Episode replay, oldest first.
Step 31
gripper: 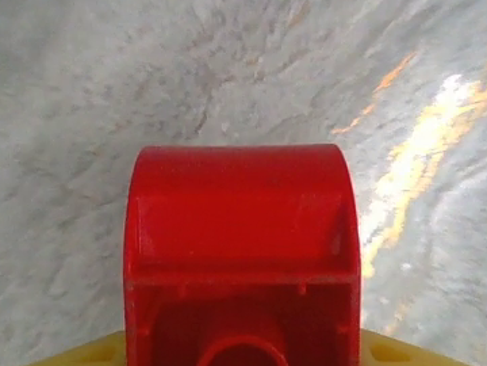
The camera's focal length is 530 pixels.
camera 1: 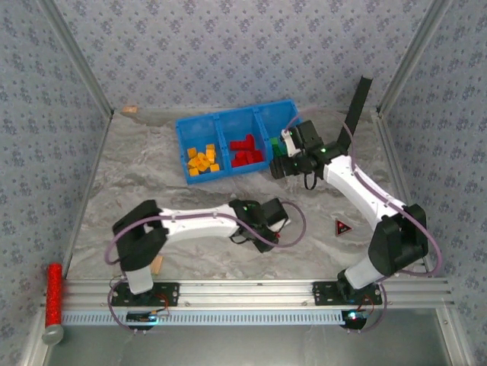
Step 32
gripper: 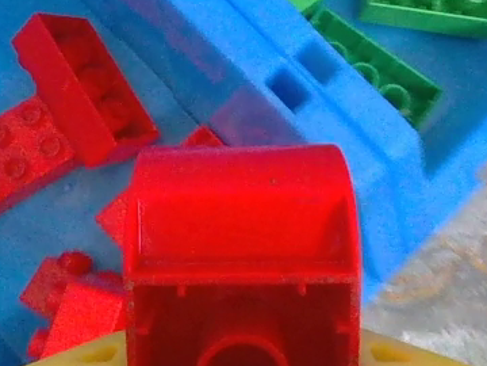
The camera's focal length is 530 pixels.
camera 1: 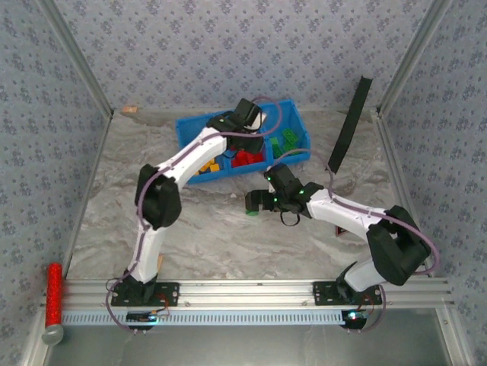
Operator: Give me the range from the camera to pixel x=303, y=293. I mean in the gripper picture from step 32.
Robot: About 75 mm
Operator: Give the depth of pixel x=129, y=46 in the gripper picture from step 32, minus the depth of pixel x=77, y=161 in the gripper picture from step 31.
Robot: 114 mm
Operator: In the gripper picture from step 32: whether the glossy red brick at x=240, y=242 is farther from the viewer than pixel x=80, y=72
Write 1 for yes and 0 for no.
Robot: 0
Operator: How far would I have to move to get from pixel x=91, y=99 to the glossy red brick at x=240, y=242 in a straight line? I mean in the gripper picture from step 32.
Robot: About 149 mm
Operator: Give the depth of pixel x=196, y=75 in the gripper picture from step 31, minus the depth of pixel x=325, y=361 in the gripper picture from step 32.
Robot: 51 mm
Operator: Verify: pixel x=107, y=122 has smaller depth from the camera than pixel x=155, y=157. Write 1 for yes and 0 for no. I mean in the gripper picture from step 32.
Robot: 0
